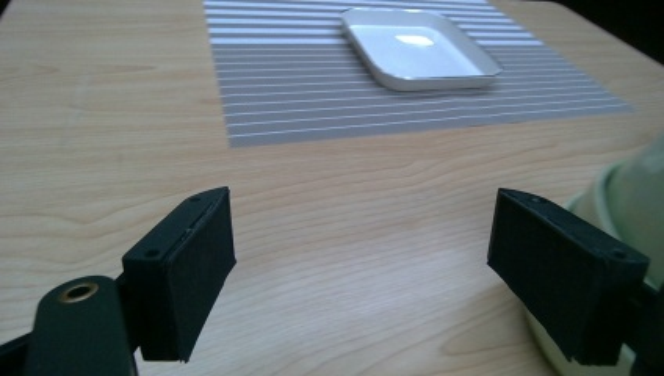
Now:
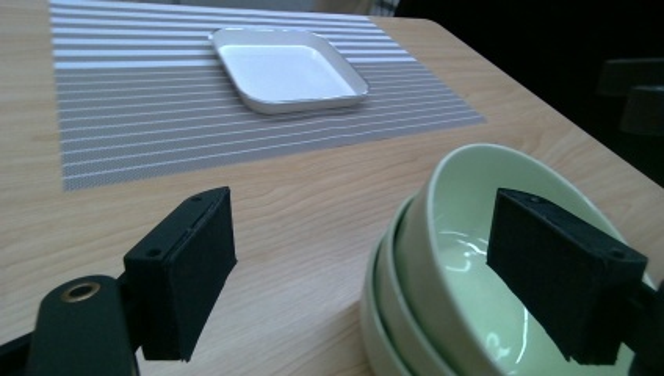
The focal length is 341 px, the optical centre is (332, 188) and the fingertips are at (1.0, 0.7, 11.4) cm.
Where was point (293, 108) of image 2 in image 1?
[424, 86]
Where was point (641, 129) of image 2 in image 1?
out of view
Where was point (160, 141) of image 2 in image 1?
[304, 110]
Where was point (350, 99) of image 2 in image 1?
[481, 79]
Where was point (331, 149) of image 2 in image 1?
[463, 129]
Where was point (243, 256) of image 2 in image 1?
[390, 222]
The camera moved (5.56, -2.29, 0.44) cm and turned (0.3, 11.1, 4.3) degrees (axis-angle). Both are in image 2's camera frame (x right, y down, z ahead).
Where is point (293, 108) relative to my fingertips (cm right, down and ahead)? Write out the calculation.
Match in image 1: (424, 86)
Lens distortion: small
Corrected for the turn = (424, 86) rotated by (-0.3, -11.1, -4.3) degrees = (348, 87)
Disparity in x = 348 - 293 = 55 px
Pixels from centre = 348 - 332 = 16 px
Depth = (focal length * move right - pixels from centre * move ahead) / disparity = (341 * 5.56 - 16 * 0.44) / 55 = (1895.96 - 7.04) / 55 = 1888.92 / 55 = 34.3 cm
Right of the camera = (x - centre x) * depth / focal length = (293 - 332) * 34.3 / 341 = -3.9 cm
Down from the camera = (y - centre y) * depth / focal length = (108 - 188) * 34.3 / 341 = -8.0 cm
Offset = (right, down, depth) - fingertips = (-3.9, -8.0, 34.3) - (1.0, 0.7, 11.4) = (-4.9, -8.7, 22.9) cm
Would the fingertips close on that exact spot? no
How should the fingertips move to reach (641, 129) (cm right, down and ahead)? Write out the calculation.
Match in image 1: out of view, so can't triangulate
Depth ~ 17.7 cm
Right of the camera ~ 16.2 cm
Down from the camera ~ -3.1 cm
Offset = (right, down, depth) - fingertips = (16.2, -3.1, 17.7) - (1.0, 0.7, 11.4) = (15.2, -3.8, 6.3) cm
Would the fingertips close on that exact spot? no
